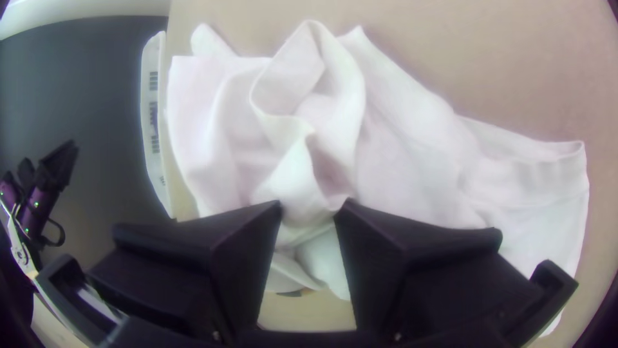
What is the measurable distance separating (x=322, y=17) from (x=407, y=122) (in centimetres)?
11.3

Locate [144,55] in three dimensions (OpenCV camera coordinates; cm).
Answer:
(-65.7, -36.9, 64.0)

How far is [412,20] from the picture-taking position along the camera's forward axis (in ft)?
0.395

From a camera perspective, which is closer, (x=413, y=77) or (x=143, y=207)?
(x=413, y=77)

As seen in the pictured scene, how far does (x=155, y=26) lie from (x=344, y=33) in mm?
1493

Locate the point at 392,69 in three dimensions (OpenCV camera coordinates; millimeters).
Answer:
(51, -49, 125)

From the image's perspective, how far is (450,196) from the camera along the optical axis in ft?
0.345

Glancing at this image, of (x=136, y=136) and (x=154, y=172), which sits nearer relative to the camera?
(x=154, y=172)

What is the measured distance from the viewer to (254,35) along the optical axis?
21.4 cm

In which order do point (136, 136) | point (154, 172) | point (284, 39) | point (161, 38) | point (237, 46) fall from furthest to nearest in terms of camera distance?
point (136, 136) > point (154, 172) > point (161, 38) > point (237, 46) > point (284, 39)

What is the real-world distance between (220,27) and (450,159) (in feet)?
0.995

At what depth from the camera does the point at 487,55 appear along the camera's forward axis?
0.095m

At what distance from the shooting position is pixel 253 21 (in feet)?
0.697

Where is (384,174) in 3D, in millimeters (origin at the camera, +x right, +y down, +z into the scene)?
(42, 15, 120)

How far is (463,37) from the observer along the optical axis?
0.102 meters

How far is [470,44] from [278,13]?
173mm

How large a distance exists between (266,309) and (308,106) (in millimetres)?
390

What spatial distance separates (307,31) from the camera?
134 millimetres

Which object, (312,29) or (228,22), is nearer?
(312,29)

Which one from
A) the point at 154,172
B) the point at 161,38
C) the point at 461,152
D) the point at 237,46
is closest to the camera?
the point at 461,152

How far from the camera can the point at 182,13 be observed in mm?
341

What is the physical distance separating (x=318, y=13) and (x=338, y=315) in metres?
0.325

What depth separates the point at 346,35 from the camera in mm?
138
